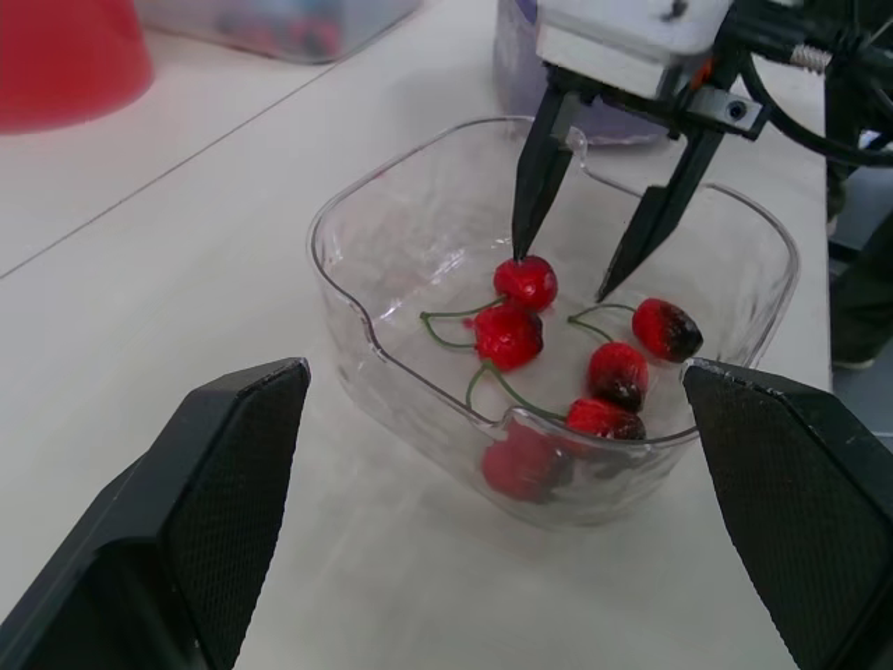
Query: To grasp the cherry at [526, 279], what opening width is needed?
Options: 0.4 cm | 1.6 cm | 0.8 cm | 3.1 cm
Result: 3.1 cm
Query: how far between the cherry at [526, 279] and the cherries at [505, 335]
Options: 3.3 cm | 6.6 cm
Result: 3.3 cm
